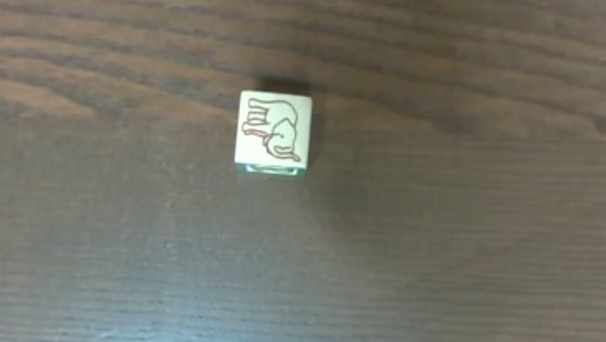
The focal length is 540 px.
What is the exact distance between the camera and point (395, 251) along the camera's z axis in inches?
9.88

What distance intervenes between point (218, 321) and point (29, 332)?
84mm

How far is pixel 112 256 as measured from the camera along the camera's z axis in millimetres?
247

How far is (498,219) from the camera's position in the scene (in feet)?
0.833

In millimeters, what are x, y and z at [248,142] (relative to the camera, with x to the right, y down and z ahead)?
(-22, -11, 226)

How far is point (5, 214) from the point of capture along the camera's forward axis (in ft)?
0.816

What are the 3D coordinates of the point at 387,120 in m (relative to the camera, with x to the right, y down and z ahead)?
(0.040, -0.024, 0.259)

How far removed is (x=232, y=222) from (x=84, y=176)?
0.232 feet

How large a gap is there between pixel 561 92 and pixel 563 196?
0.168 ft

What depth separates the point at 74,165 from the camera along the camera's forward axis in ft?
0.828

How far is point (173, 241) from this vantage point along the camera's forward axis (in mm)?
249

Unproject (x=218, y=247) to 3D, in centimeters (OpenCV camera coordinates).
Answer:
(-3.8, 3.5, 24.9)

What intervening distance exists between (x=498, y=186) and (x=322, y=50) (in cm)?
10.7

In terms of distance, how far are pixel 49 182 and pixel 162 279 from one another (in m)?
0.068

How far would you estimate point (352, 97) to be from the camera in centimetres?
26.0

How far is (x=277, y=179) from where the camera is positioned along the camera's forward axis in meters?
0.254

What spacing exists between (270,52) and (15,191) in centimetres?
13.3

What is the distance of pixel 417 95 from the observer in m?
0.261
